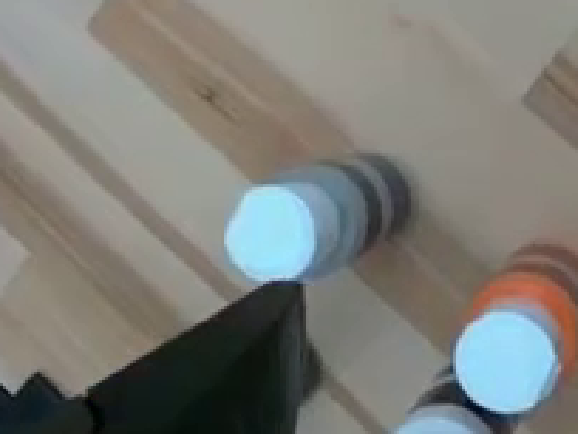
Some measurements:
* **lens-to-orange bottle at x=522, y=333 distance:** 23 centimeters
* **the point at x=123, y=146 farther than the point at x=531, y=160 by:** 6 centimeters
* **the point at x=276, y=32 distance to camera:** 35 centimeters
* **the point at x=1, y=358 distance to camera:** 41 centimeters
